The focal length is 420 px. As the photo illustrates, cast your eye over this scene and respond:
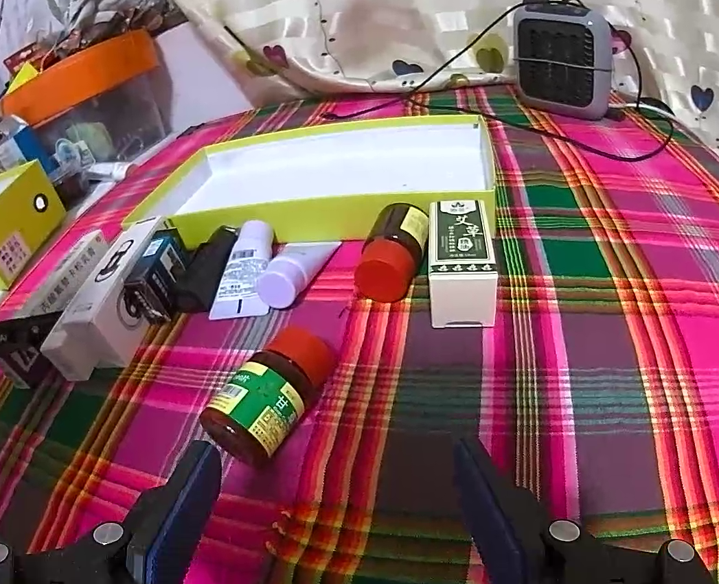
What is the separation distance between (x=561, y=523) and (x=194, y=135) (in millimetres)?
703

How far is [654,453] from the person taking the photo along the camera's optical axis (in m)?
0.13

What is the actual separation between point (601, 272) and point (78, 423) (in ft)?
1.00

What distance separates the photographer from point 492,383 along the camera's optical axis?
0.562 feet

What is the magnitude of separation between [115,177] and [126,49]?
21.2 centimetres

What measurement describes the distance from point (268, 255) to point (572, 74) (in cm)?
38.6

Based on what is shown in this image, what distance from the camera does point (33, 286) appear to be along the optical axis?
1.113 feet

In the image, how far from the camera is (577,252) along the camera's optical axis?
228 millimetres

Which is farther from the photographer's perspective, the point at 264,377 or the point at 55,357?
the point at 55,357

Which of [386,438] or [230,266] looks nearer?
[386,438]

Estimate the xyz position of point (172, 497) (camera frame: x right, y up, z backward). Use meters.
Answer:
(-0.041, -0.044, -0.077)

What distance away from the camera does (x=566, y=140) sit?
0.36 meters

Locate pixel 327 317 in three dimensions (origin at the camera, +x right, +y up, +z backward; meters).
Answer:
(-0.017, -0.013, -0.221)

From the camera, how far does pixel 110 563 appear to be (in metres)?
0.06

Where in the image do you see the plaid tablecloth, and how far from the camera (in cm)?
[654, 345], 16.7 cm

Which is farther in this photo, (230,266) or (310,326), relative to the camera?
(230,266)

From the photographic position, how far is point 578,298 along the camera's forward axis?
0.20m

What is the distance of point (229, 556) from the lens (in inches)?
5.06
